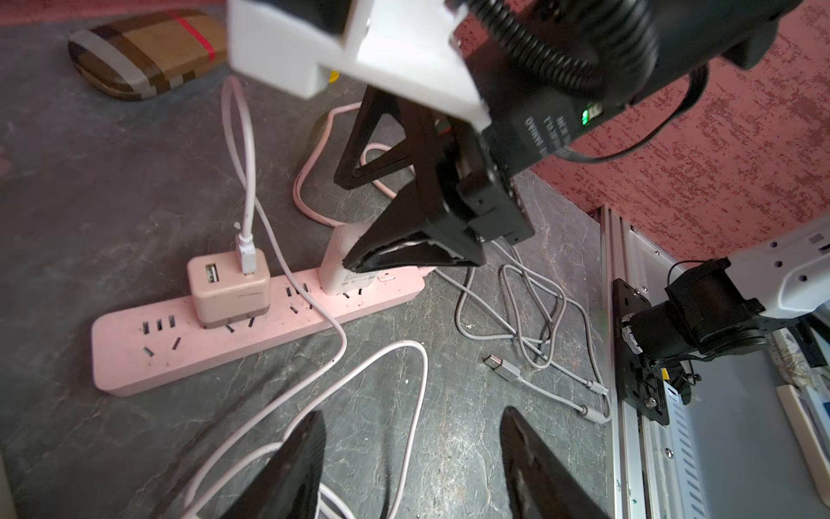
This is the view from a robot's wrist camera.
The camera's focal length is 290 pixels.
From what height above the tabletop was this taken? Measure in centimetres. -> 24.8
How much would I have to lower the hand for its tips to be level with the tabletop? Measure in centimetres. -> 15.0
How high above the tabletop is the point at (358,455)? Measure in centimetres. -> 0.0
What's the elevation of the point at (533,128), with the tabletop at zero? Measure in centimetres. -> 20.5
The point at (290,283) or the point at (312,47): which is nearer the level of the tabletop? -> point at (290,283)
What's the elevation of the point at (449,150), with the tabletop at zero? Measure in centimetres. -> 18.6
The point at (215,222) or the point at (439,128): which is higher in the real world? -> point at (439,128)
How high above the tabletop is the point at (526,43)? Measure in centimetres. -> 22.5
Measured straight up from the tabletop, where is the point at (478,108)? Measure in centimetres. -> 20.4
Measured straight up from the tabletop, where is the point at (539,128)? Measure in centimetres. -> 20.6
